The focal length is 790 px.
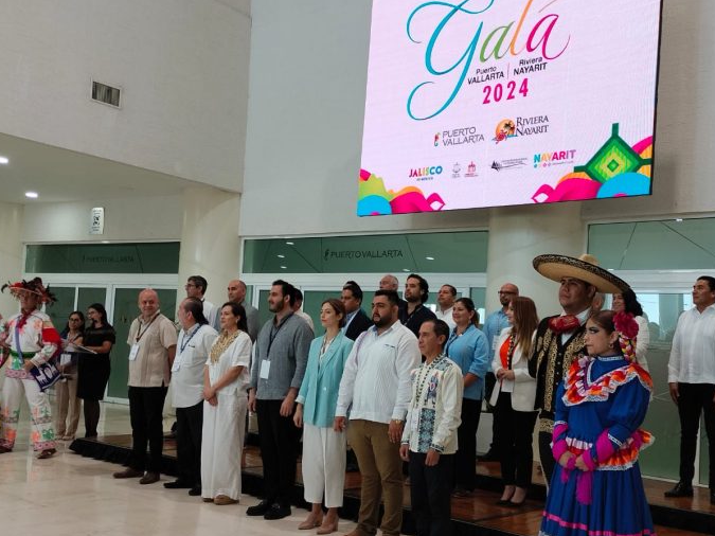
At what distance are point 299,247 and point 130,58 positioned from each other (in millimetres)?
3108

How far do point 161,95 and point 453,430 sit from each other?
7010 millimetres

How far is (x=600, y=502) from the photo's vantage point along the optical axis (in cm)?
332

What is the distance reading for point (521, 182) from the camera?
25.0 feet

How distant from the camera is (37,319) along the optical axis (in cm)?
747

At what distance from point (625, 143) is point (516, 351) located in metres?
2.46

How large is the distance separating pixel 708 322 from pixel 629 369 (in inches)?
109

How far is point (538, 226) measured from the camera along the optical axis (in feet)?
25.5

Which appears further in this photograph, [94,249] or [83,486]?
[94,249]

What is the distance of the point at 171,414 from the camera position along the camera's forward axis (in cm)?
1049

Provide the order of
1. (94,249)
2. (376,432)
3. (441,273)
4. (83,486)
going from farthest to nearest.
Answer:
(94,249)
(441,273)
(83,486)
(376,432)

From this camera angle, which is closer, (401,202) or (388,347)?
(388,347)

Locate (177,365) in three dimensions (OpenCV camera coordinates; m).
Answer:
(-1.43, 0.78, 6.27)

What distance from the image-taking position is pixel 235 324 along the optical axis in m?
6.04

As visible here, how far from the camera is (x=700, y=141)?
23.5ft

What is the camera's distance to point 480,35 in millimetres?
8156

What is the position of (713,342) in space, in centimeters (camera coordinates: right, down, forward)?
(255, 54, 570)

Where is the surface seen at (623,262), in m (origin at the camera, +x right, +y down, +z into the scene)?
(2.55, -0.05, 7.63)

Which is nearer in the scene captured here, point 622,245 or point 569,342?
point 569,342

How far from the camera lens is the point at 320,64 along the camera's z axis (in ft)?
33.7

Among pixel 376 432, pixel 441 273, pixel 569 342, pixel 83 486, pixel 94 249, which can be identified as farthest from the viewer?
pixel 94 249

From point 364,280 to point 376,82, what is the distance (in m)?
2.35

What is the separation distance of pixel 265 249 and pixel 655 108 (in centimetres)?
571
